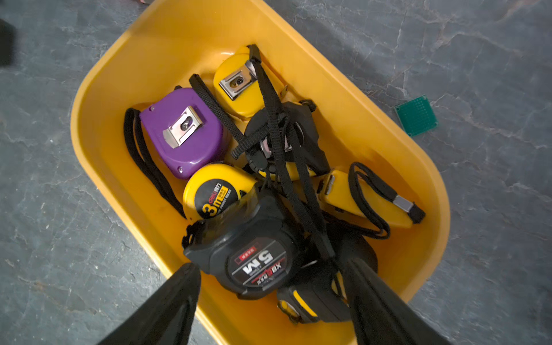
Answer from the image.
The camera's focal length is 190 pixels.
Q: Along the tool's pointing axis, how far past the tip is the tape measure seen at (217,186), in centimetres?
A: 7.2 cm from the fingertips.
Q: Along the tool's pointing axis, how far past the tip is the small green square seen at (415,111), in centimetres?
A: 12.1 cm from the fingertips.
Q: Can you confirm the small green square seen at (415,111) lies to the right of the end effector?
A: Yes
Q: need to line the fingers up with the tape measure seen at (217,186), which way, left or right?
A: Pretty sure it's left.
